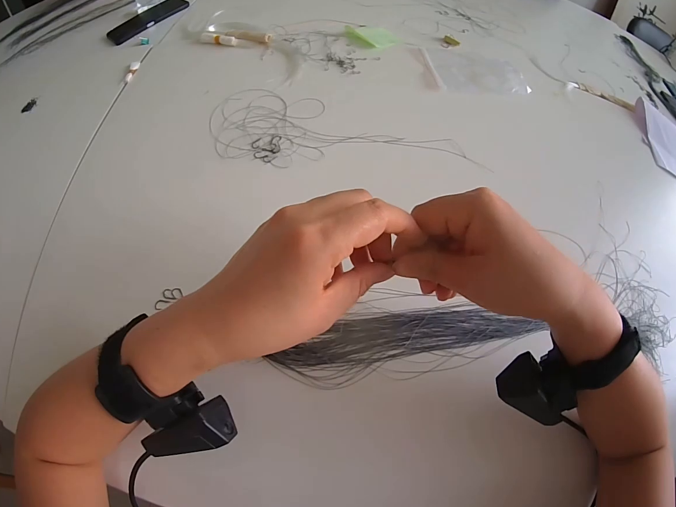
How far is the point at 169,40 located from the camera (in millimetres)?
465

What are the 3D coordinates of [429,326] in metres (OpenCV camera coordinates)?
(0.077, 0.062, 0.290)

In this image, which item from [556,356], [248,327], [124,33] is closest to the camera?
[248,327]

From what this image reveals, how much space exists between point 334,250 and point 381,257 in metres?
0.055

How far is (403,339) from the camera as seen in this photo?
28.4 centimetres

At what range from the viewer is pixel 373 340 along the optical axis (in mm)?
282

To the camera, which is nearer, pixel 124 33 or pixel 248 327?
pixel 248 327

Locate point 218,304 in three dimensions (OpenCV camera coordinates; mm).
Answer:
(-58, 25, 167)

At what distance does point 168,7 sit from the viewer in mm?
524

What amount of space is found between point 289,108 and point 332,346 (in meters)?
0.270

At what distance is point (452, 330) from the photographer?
28.9cm

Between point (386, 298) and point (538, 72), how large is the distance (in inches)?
18.95

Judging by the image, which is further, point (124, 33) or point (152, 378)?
point (124, 33)

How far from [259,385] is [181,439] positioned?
3.32 inches

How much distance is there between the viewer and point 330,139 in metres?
0.367

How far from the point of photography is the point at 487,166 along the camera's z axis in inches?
14.23

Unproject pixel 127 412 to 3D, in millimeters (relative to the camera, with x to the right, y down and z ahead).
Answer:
(-123, 95, 167)

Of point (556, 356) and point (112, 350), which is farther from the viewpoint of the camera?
point (556, 356)

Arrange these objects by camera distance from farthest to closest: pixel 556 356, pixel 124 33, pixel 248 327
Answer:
pixel 124 33, pixel 556 356, pixel 248 327

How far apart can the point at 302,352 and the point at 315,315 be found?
0.111 meters

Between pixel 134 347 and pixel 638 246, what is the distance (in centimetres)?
53.4

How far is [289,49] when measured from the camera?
1.430ft

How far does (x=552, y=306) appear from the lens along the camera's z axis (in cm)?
16.5
